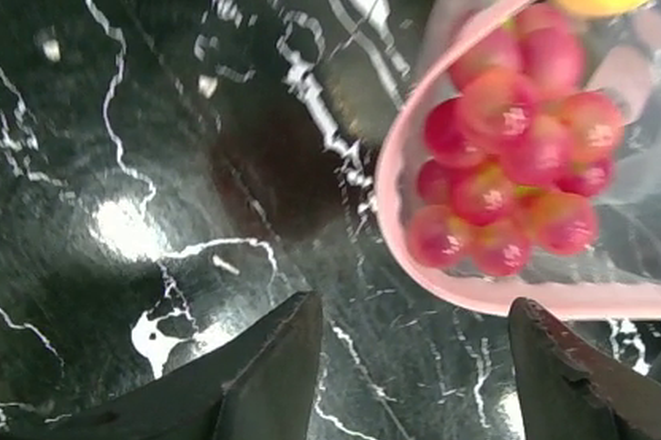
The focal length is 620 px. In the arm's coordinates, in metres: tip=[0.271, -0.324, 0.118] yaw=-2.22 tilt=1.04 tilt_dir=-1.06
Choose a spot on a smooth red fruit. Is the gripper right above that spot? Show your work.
Smooth red fruit: at (450, 146)
Where the gripper would land: (262, 291)
Error right in the picture ≈ 0.009 m
Error up in the picture ≈ 0.041 m
Picture right, in the arm's axes = (cos(yaw), sin(yaw)) = (cos(-2.22), sin(-2.22)) = (-0.605, -0.797)
Picture up, in the arm's axes = (-sin(yaw), cos(yaw)) = (0.797, -0.605)
Move = error right · picture right + error up · picture up = 0.009 · (-0.605, -0.797) + 0.041 · (0.797, -0.605) = (0.027, -0.032) m
Target = tip + move = (0.271, -0.324) + (0.027, -0.032) = (0.298, -0.356) m
Length of the move = √(0.027² + (-0.032)²) = 0.042 m
Lined up (within 0.02 m)? 0.042 ≥ 0.02, so no
